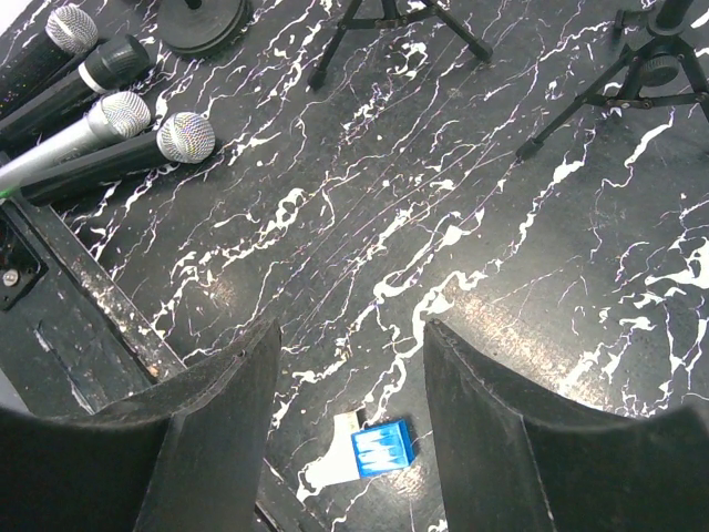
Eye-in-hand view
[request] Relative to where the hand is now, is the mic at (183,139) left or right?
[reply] Left.
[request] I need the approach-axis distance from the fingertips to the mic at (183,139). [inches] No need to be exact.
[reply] 12 inches.
